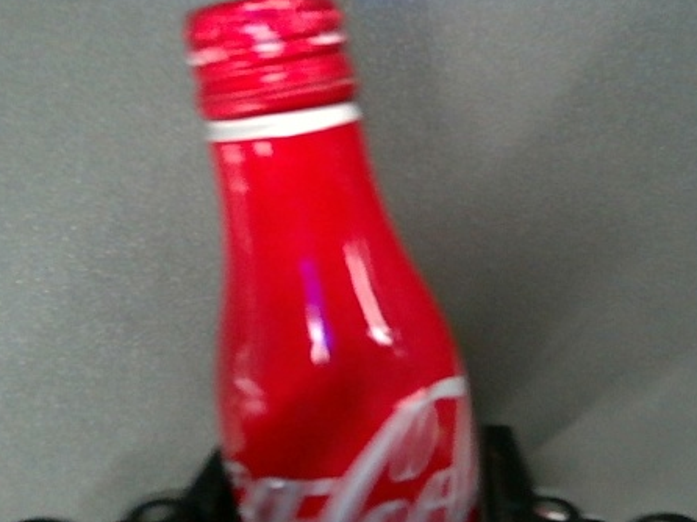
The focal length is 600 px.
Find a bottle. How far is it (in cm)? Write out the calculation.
Pixel: (344, 408)
Edges: (221, 320), (432, 300)
Size in the image = √((432 − 221)² + (320 − 300)²) = 212 px
True size ≈ 3.9 cm
Depth = focal length × true size ÷ size in the image = 600 × 3.9 ÷ 212 = 11.0 cm
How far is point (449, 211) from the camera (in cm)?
13.9
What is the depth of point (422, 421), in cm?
10.6
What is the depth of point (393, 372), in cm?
10.4
